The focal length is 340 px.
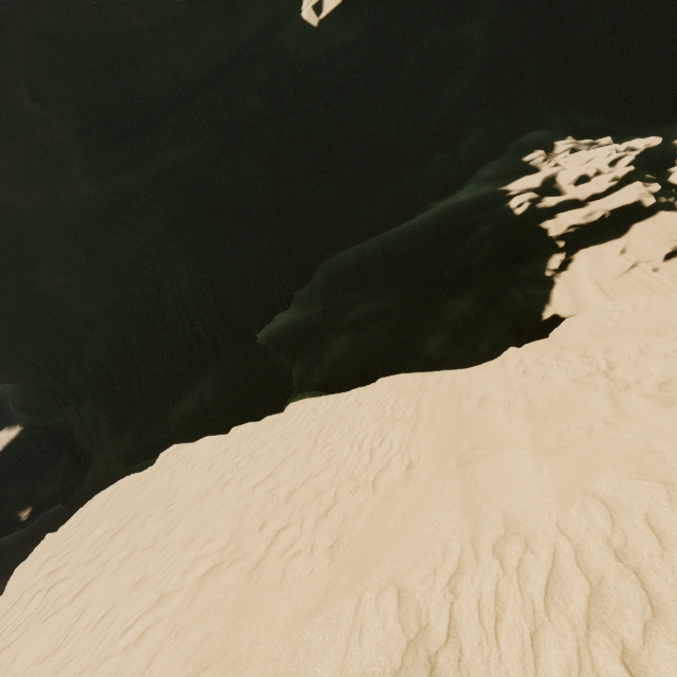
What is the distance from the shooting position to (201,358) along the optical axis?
939 inches

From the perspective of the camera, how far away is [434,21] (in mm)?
17219

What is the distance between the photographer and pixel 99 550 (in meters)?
7.82

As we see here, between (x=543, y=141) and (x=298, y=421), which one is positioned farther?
(x=543, y=141)

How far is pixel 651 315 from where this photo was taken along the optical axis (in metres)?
6.61

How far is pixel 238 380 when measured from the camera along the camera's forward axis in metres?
22.6

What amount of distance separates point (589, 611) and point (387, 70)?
2264cm

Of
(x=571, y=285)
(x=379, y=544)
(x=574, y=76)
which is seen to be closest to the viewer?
(x=379, y=544)

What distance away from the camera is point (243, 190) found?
21.5m

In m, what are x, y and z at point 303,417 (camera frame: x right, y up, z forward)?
(-1.17, -2.61, 11.22)

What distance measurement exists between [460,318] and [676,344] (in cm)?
938

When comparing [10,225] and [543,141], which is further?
[10,225]

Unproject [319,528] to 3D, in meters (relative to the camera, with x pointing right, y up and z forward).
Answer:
(-0.33, -3.41, 6.08)

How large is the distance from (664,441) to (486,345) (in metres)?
11.3

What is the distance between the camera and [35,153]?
20656mm

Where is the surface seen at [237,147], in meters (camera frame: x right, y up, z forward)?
(-5.85, 11.06, 19.61)

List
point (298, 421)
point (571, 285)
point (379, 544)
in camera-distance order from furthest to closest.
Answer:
point (571, 285)
point (298, 421)
point (379, 544)

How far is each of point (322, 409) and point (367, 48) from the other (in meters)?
19.4

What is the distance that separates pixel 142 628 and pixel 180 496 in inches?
165

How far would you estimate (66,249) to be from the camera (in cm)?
2175

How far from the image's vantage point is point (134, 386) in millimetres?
25312

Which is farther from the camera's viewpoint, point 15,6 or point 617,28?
point 15,6

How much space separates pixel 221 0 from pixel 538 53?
1801 centimetres
